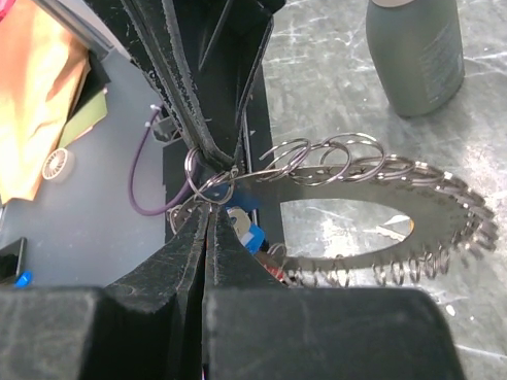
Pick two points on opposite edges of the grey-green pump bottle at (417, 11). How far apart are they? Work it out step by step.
True size ≈ 7.3 cm
Edges: (366, 20), (455, 5)
Size in the image = √((455 - 366)² + (20 - 5)²) = 90 px
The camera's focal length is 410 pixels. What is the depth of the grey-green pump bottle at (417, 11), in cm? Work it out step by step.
Distance from the camera = focal length · true size / size in the image = 410 · 7.3 / 90 = 33.3 cm
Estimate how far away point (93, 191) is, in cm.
63.8
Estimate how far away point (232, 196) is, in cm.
15.8
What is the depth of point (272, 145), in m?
0.50
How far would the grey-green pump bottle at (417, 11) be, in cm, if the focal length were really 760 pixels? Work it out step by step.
Distance from the camera = focal length · true size / size in the image = 760 · 7.3 / 90 = 61.6 cm
